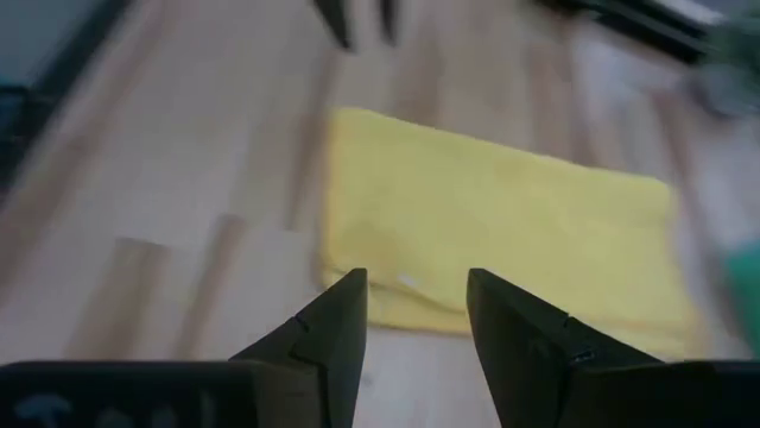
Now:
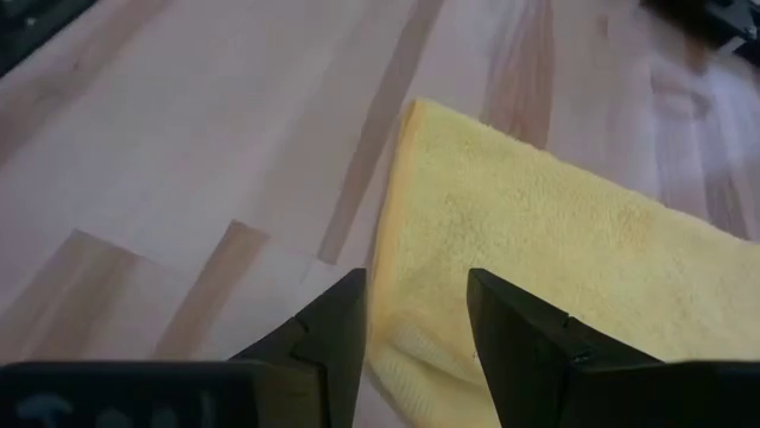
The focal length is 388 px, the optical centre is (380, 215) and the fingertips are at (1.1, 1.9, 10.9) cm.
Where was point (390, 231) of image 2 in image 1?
[331, 201]
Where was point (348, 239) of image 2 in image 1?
[304, 212]
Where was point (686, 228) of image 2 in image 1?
[551, 167]
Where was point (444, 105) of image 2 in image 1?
[359, 107]
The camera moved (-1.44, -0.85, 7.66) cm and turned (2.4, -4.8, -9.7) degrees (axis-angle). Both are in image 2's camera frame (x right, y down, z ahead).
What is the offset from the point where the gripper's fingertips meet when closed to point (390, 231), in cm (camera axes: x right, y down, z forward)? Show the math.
Match in image 1: (331, 201)
Lens distortion: small
Corrected for the turn = (331, 201) rotated by (-2.4, 4.8, 9.7) degrees = (365, 212)
Parallax in x = 365 - 390 = -25 px
Pixels from centre = 365 - 380 = -15 px
Depth = (focal length * move right - pixels from centre * move ahead) / parallax = (388 * (-1.44) - (-15) * 7.66) / (-25) = (-558.72 - (-114.9)) / (-25) = -443.82 / (-25) = 17.8 cm
Right of the camera = (x - centre x) * depth / focal length = (390 - 380) * 17.8 / 388 = 0.5 cm
Down from the camera = (y - centre y) * depth / focal length = (231 - 215) * 17.8 / 388 = 0.7 cm
Offset = (right, down, depth) - fingertips = (0.5, 0.7, 17.8) - (1.1, 1.9, 10.9) = (-0.6, -1.2, 6.9) cm
Between the fingers? no
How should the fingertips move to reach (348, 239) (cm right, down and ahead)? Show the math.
Match in image 1: (304, 212)
Lens distortion: small
Corrected for the turn = (304, 212) rotated by (-2.4, 4.8, 9.7) degrees = (337, 218)
Parallax in y = 218 - 239 = -21 px
Pixels from centre = 218 - 215 = 3 px
Depth = (focal length * move down - pixels from centre * move ahead) / parallax = (388 * (-0.85) - 3 * 7.66) / (-21) = (-329.8 - 22.98) / (-21) = -352.78 / (-21) = 16.8 cm
Right of the camera = (x - centre x) * depth / focal length = (348 - 380) * 16.8 / 388 = -1.4 cm
Down from the camera = (y - centre y) * depth / focal length = (239 - 215) * 16.8 / 388 = 1.0 cm
Offset = (right, down, depth) - fingertips = (-1.4, 1.0, 16.8) - (1.1, 1.9, 10.9) = (-2.5, -0.9, 5.9) cm
Between the fingers? no
